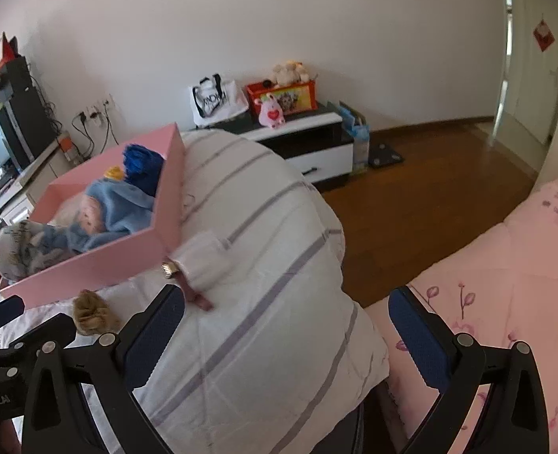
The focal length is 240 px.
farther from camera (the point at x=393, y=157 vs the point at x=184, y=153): point at x=393, y=157
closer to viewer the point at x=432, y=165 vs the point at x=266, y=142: point at x=266, y=142
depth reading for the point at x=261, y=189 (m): 0.258
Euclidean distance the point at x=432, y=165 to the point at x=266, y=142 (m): 1.278
